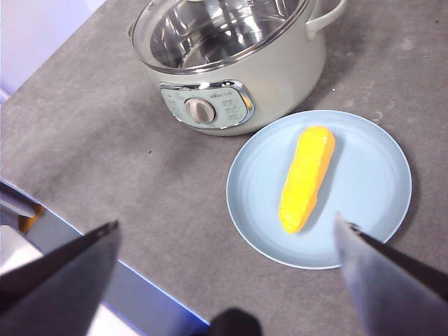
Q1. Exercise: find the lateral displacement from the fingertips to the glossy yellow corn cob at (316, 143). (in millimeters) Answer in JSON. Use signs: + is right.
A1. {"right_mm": 99}

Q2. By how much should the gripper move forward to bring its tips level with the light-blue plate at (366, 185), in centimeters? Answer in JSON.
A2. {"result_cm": 20.4}

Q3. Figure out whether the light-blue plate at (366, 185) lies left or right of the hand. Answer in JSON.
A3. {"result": "right"}

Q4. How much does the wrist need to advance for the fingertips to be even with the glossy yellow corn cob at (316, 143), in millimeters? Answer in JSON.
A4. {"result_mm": 228}

